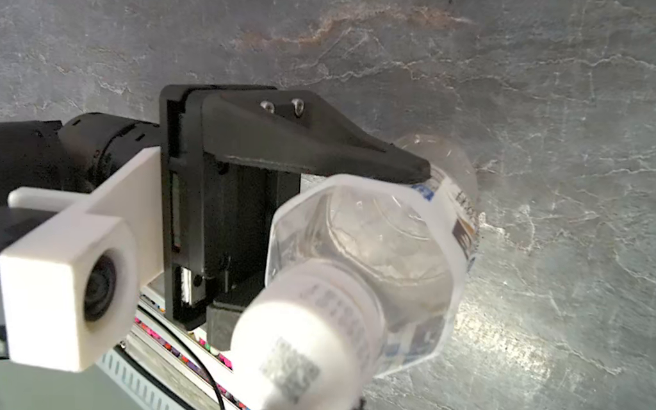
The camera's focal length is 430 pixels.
Prompt: What depth does the camera see the surface at (592, 348) at?
(A) 26.6 centimetres
(B) 16.5 centimetres
Response: A

Prompt: Now find how far the surface at (341, 296) is from the surface at (649, 145).
(A) 40.8 centimetres
(B) 135.2 centimetres
(C) 22.4 centimetres
(D) 74.2 centimetres
Response: C

Prompt: Does the surface at (341, 296) or the surface at (237, 102) sit farther from the camera?
(A) the surface at (237, 102)
(B) the surface at (341, 296)
Response: A

